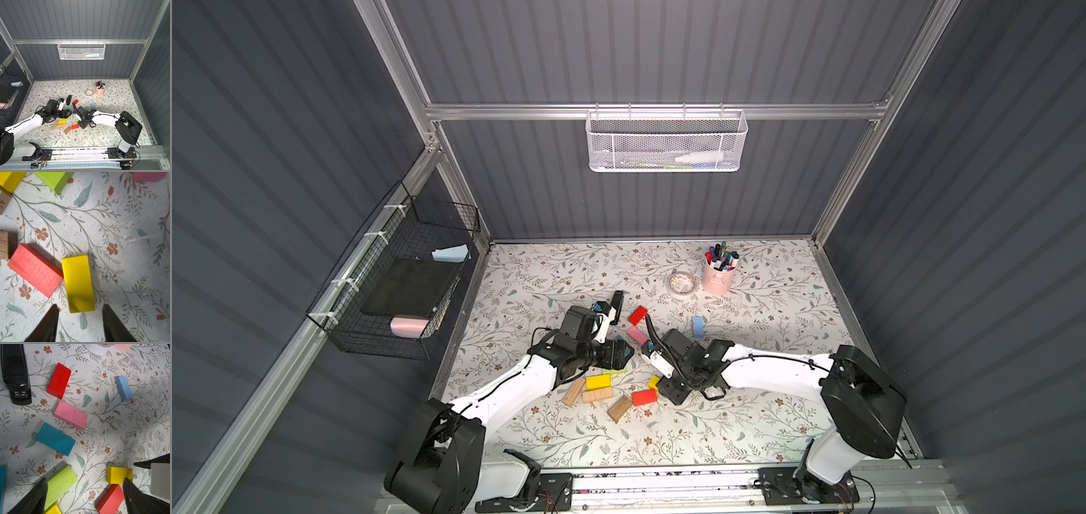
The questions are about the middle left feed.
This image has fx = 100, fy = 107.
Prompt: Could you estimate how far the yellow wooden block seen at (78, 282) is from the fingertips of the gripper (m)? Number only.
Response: 0.025

